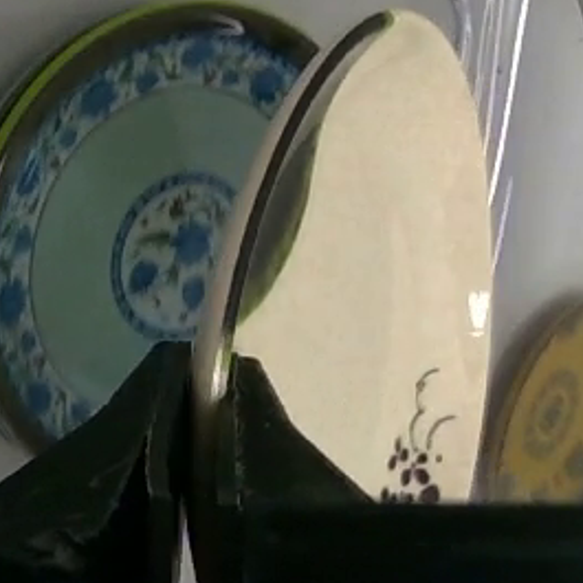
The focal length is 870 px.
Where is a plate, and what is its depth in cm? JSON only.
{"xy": [100, 181], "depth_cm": 24.0}
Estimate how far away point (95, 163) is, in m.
0.238
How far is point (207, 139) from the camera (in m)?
0.261
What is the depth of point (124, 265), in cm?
25.1
